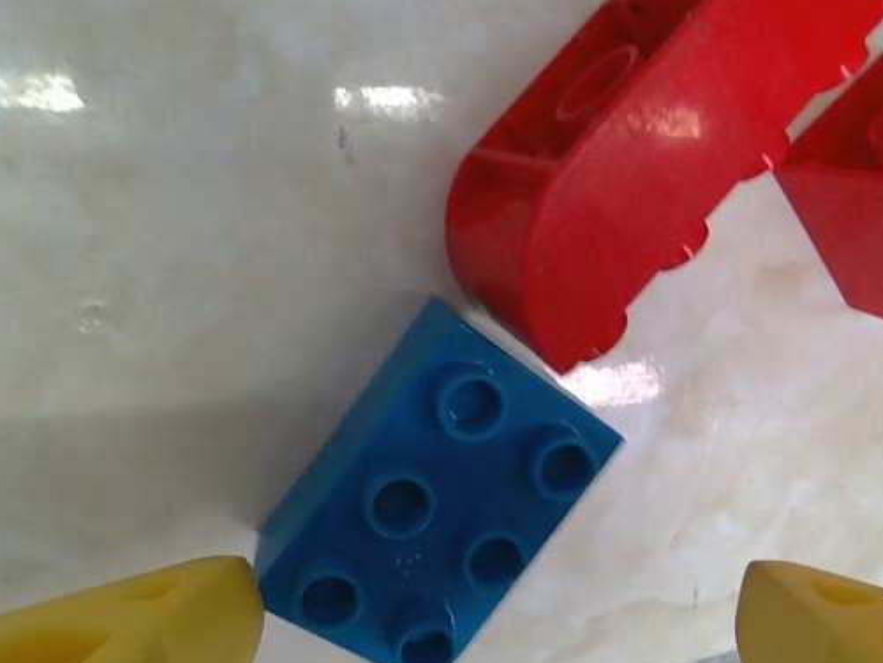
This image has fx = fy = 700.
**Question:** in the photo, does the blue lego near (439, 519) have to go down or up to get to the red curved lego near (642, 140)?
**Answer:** Up.

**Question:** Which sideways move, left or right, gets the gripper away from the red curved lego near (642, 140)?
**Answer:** Left.

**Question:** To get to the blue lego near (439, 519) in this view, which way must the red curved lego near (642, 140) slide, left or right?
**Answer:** Left.

